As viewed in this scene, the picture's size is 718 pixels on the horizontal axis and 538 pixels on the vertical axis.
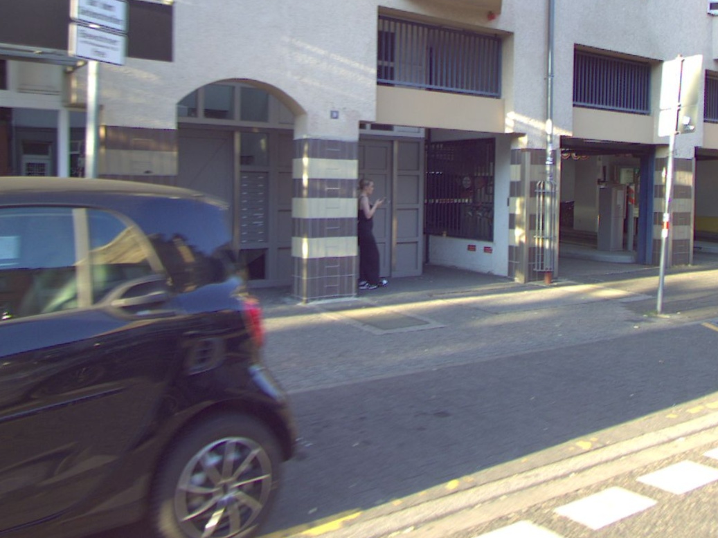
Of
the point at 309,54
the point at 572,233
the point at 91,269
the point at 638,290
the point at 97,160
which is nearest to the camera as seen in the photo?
the point at 91,269

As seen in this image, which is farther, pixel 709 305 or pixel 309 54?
pixel 709 305

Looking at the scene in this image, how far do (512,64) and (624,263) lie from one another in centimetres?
486

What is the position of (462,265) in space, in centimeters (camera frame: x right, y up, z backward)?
(186, 8, -1253)

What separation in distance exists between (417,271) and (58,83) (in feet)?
21.0

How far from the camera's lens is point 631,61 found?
40.9 ft

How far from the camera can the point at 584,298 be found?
963cm

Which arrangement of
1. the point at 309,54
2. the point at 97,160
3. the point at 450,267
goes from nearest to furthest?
the point at 97,160 → the point at 309,54 → the point at 450,267

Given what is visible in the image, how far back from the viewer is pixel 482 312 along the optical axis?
8.44 metres

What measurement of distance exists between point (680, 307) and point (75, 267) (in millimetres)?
8337

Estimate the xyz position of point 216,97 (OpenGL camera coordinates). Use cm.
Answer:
(-231, 268, -1086)

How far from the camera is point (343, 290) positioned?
357 inches

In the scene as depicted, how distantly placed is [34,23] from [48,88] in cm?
171

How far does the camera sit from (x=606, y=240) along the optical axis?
49.5 feet

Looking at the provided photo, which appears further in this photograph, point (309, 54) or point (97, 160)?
point (309, 54)

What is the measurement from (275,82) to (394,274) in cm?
417

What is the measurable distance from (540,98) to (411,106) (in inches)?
98.5

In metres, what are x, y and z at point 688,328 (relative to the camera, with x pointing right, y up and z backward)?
(3.72, -0.63, -8.00)

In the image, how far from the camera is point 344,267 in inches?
354

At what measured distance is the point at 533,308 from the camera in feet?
29.1

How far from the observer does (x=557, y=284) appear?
1066cm

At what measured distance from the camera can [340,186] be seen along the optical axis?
29.0ft

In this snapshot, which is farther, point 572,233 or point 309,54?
point 572,233
